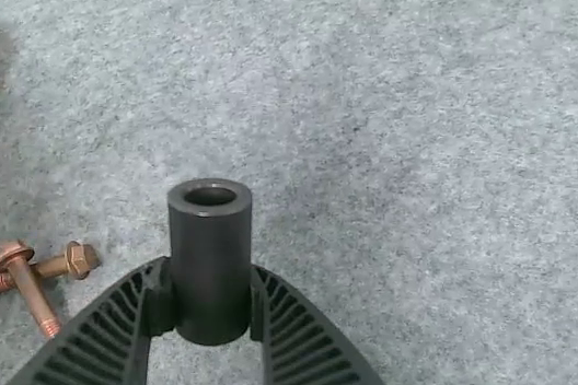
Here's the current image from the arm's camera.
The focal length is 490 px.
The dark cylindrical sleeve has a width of 20 mm.
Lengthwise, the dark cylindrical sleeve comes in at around 42 mm.
